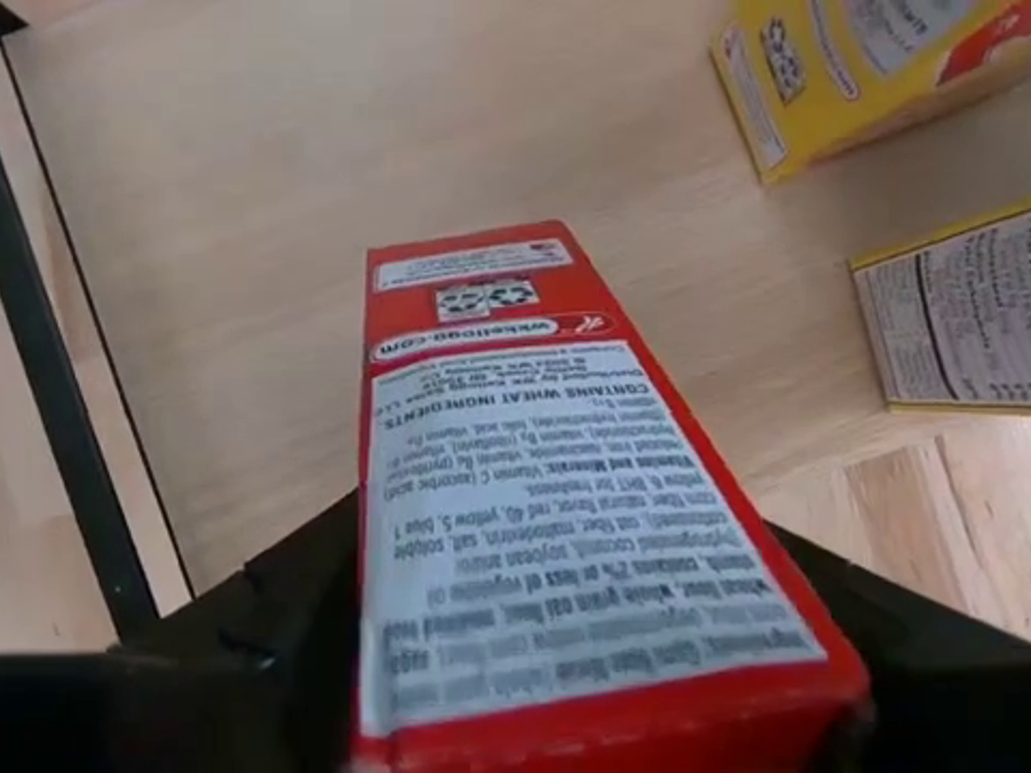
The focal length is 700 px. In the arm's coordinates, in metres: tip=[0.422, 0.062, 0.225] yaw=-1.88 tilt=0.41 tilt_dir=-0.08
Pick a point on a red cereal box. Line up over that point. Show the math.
Red cereal box: at (559, 473)
Where the gripper would land: (534, 505)
Offset right in the picture: about 0.003 m
Offset up in the picture: about 0.008 m
Picture right, in the arm's axes = (cos(yaw), sin(yaw)) = (cos(-1.88), sin(-1.88)) = (-0.304, -0.953)
Picture up, in the arm's axes = (-sin(yaw), cos(yaw)) = (0.953, -0.304)
Move = offset right * picture right + offset up * picture up = 0.003 * (-0.304, -0.953) + 0.008 * (0.953, -0.304) = (0.007, -0.005) m
New position = tip + move = (0.422, 0.062) + (0.007, -0.005) = (0.429, 0.057) m
Distance to move = sqrt(0.007^2 + (-0.005)^2) = 0.009 m
Lined up to begin with (within 0.02 m)? 0.009 < 0.02, so yes
